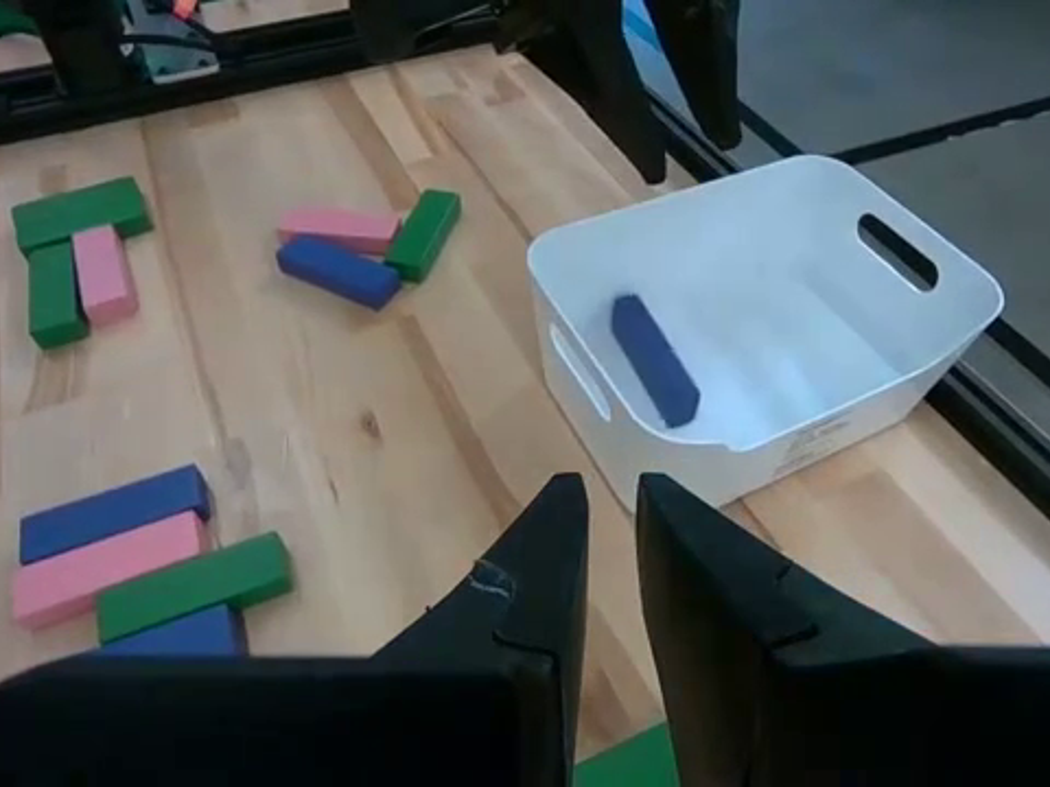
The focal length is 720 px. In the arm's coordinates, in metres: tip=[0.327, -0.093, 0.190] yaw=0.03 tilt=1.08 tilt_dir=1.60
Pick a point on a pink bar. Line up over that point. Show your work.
Pink bar: at (57, 589)
Spot straight below the gripper: below the picture
Error right in the picture ≈ -0.219 m
Error up in the picture ≈ 0.071 m
Picture right, in the arm's axes = (cos(yaw), sin(yaw)) = (cos(0.03), sin(0.03)) = (1.000, 0.030)
Picture up, in the arm's axes = (-sin(yaw), cos(yaw)) = (-0.030, 1.000)
Move = error right × picture right + error up × picture up = -0.219 × (1.000, 0.030) + 0.071 × (-0.030, 1.000) = (-0.221, 0.064) m
New position = tip + move = (0.327, -0.093) + (-0.221, 0.064) = (0.106, -0.029) m
Length of the move = √((-0.221)² + 0.064²) = 0.230 m
Lined up before the move (within 0.02 m)? 0.230 ≥ 0.02, so no
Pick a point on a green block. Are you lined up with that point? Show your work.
Green block: at (237, 576)
Spot straight below the gripper: below the picture
Error right in the picture ≈ -0.146 m
Error up in the picture ≈ 0.078 m
Picture right, in the arm's axes = (cos(yaw), sin(yaw)) = (cos(0.03), sin(0.03)) = (1.000, 0.030)
Picture up, in the arm's axes = (-sin(yaw), cos(yaw)) = (-0.030, 1.000)
Move = error right × picture right + error up × picture up = -0.146 × (1.000, 0.030) + 0.078 × (-0.030, 1.000) = (-0.148, 0.074) m
New position = tip + move = (0.327, -0.093) + (-0.148, 0.074) = (0.179, -0.019) m
Length of the move = √((-0.148)² + 0.074²) = 0.165 m
Lined up (within 0.02 m)? 0.165 ≥ 0.02, so no
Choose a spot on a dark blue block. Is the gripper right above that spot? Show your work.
Dark blue block: at (674, 394)
Spot straight below the gripper: below the picture
Error right in the picture ≈ 0.048 m
Error up in the picture ≈ 0.176 m
Picture right, in the arm's axes = (cos(yaw), sin(yaw)) = (cos(0.03), sin(0.03)) = (1.000, 0.030)
Picture up, in the arm's axes = (-sin(yaw), cos(yaw)) = (-0.030, 1.000)
Move = error right × picture right + error up × picture up = 0.048 × (1.000, 0.030) + 0.176 × (-0.030, 1.000) = (0.043, 0.177) m
New position = tip + move = (0.327, -0.093) + (0.043, 0.177) = (0.370, 0.084) m
Length of the move = √(0.043² + 0.177²) = 0.182 m
Lined up (within 0.02 m)? 0.182 ≥ 0.02, so no
